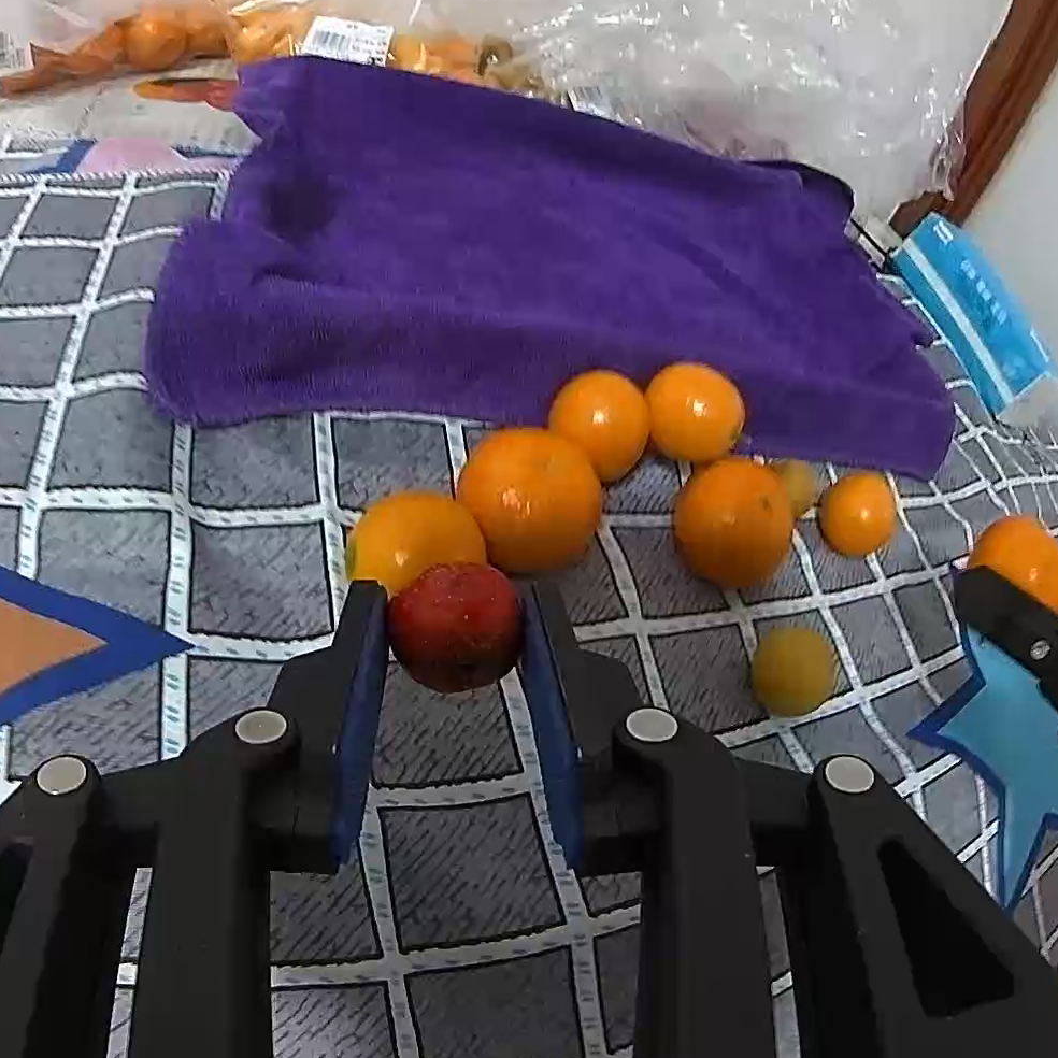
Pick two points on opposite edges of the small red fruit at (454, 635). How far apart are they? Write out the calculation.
Real size ≈ 2.3 cm
Edges: (451, 563), (458, 692)
Size in the image = √((458 - 451)² + (692 - 563)²) = 129 px
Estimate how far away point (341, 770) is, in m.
0.071
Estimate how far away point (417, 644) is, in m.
0.109
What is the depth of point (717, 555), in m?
0.185
